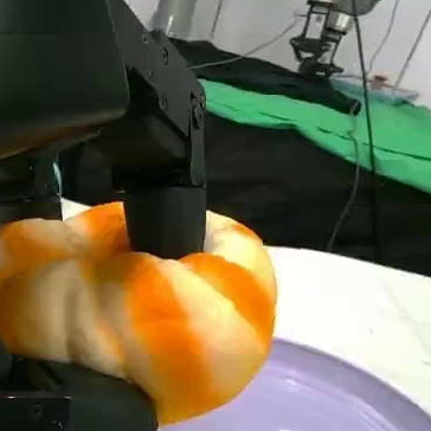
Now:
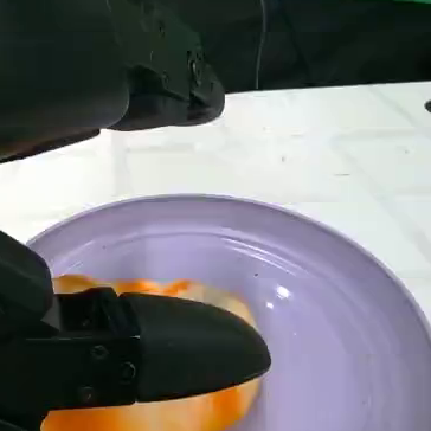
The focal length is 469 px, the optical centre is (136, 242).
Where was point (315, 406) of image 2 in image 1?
out of view
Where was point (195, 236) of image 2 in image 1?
[303, 384]
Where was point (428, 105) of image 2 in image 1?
out of view
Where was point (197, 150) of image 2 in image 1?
[293, 299]
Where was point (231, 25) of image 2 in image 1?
[323, 189]
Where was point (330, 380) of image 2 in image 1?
out of view
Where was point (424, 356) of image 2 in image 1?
out of view
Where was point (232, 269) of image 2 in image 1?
[335, 426]
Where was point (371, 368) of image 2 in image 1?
out of view
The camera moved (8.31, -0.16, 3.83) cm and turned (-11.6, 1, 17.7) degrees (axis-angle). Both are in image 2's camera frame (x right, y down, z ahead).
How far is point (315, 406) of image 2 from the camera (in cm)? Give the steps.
Same point in image 1: out of view, so can't triangulate
Depth by eye ≈ 19.4 cm
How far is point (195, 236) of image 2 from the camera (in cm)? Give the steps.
Same point in image 1: (303, 384)
Lens distortion: small
Corrected for the turn = (303, 384) rotated by (11.6, -1, -17.7) degrees = (309, 232)
Parallax in x = 309 − 195 = 114 px
Pixels from centre = 309 − 136 = 173 px
Depth = (focal length × move right − pixels from centre × move ahead) ÷ parallax = (469 × 8.31 − 173 × 3.83) ÷ 114 = (3897.39 − 662.59) ÷ 114 = 3234.8 ÷ 114 = 28.4 cm
